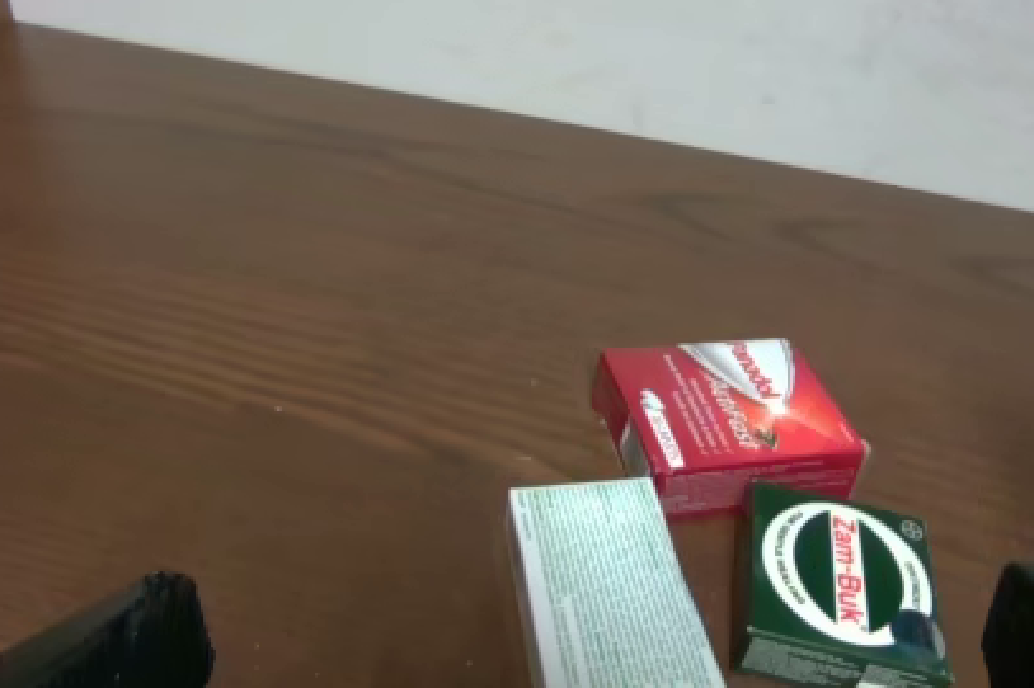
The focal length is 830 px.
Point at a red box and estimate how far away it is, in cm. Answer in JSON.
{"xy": [720, 417], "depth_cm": 32.5}
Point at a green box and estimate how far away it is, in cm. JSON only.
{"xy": [839, 633], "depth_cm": 25.2}
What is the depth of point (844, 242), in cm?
51.6
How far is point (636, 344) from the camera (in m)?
0.401
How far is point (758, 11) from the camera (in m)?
0.540
